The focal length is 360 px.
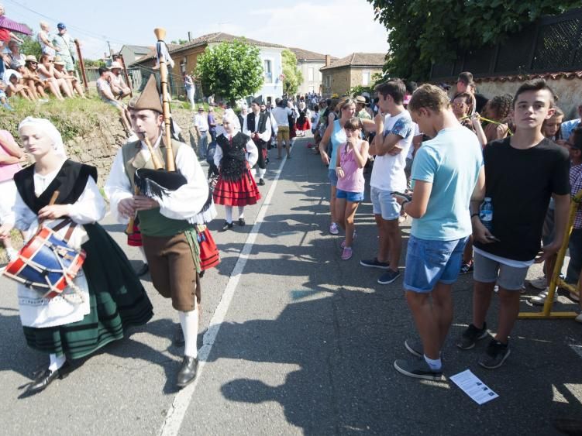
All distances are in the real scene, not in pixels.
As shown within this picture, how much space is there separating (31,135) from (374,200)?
10.9 feet

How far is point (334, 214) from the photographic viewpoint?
16.8ft

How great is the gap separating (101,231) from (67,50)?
1203 cm

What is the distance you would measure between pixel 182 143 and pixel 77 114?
280 inches

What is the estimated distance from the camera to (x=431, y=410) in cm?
238

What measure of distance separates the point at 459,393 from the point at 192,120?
53.3ft

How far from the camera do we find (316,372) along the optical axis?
2755 millimetres

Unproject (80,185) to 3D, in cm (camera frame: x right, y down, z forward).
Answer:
(-155, -24, 264)

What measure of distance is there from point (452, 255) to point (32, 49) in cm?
2690

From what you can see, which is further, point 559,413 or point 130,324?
point 130,324

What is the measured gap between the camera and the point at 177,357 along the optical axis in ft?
9.81

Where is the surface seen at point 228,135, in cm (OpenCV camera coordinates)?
(-101, -134, 580)

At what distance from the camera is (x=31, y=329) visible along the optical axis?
2678mm

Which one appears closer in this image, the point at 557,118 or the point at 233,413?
the point at 233,413

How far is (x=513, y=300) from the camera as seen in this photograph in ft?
8.76

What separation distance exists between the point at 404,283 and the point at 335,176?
112 inches

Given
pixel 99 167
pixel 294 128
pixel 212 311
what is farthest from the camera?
pixel 294 128

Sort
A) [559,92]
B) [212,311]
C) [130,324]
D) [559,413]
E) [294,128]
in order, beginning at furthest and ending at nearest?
[294,128] → [559,92] → [212,311] → [130,324] → [559,413]

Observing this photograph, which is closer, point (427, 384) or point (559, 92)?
point (427, 384)

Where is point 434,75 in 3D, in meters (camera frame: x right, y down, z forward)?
(4.91, -4.89, 12.41)

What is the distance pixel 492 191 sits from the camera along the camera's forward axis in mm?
2611

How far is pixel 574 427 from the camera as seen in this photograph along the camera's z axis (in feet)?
7.12

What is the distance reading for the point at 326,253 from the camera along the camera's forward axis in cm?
502
